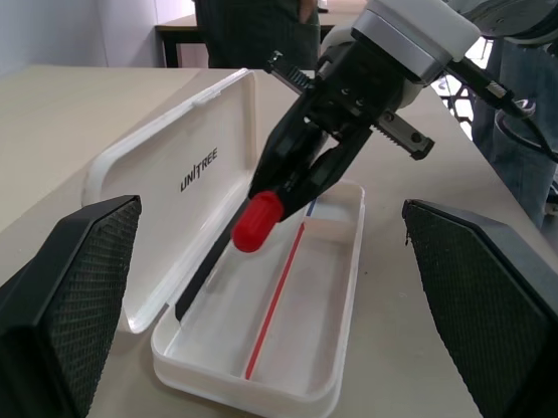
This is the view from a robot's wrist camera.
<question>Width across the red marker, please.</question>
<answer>roughly 17 millimeters</answer>
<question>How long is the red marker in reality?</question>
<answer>roughly 36 millimeters</answer>
